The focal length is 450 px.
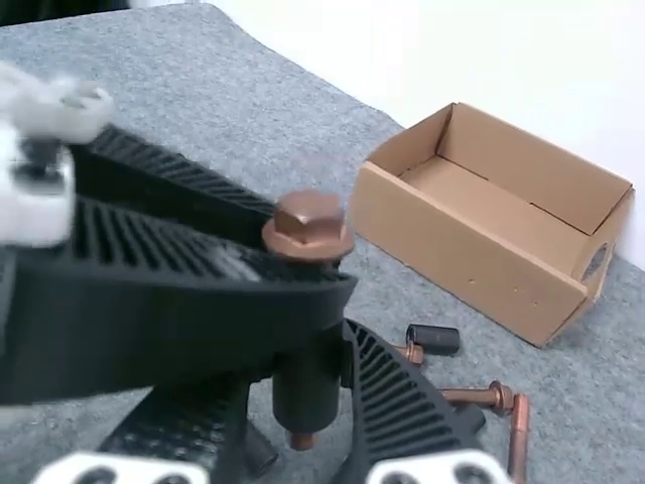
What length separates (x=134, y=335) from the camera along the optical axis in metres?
0.063

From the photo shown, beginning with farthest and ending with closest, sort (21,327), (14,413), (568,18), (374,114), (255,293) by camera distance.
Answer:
(374,114) → (568,18) → (14,413) → (255,293) → (21,327)

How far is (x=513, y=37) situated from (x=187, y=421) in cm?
46.9

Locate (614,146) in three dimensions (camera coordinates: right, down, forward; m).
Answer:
(0.263, -0.089, 0.424)

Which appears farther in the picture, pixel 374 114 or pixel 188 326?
pixel 374 114

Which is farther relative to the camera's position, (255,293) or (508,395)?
(508,395)

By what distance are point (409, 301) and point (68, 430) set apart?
23.5 cm

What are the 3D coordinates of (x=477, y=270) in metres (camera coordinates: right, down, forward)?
(0.108, 0.021, 0.337)

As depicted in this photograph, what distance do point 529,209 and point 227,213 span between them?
1.410 feet

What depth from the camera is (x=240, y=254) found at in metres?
0.090

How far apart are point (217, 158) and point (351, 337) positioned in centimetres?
34.8

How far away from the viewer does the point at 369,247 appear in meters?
0.386

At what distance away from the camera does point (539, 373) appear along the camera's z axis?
1.081ft

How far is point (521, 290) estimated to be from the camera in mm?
325

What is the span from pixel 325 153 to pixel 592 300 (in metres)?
0.281

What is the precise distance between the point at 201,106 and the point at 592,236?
424mm

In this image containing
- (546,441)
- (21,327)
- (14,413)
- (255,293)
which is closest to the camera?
(21,327)

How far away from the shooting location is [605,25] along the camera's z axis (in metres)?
0.389

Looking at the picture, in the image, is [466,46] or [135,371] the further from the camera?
[466,46]

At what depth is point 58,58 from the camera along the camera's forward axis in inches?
20.01

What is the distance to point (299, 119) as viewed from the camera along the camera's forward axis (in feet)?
1.684

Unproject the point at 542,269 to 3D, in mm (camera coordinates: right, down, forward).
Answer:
(141, 18, 306)

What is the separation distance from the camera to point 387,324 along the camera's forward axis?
33.3cm
